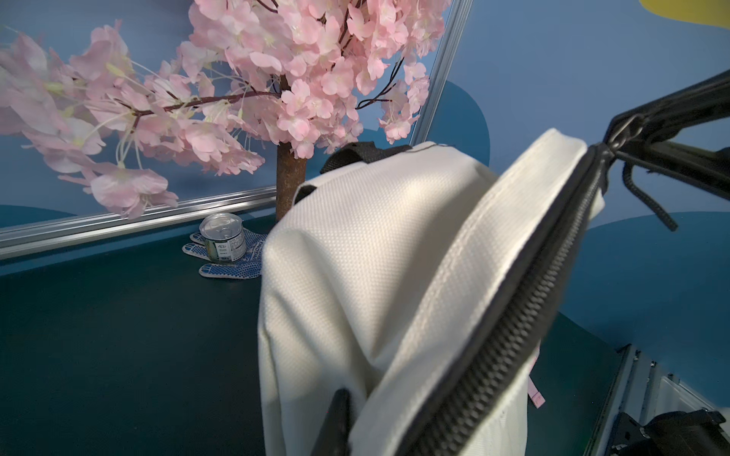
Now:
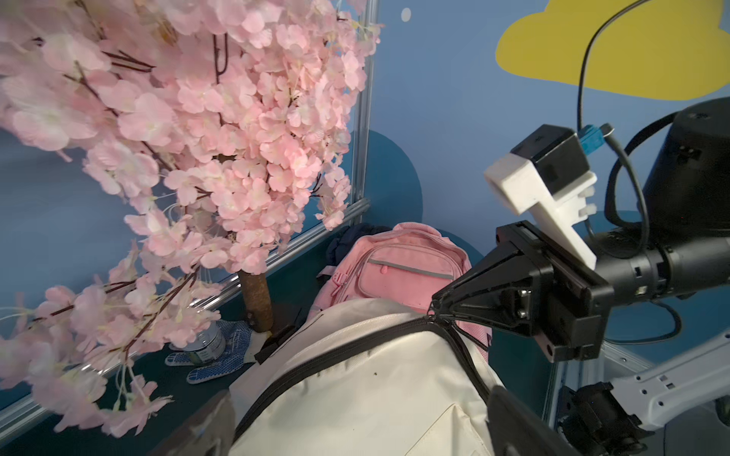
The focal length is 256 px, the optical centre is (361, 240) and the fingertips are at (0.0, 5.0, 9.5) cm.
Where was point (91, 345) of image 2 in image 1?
[99, 95]
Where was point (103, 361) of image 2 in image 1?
[108, 115]
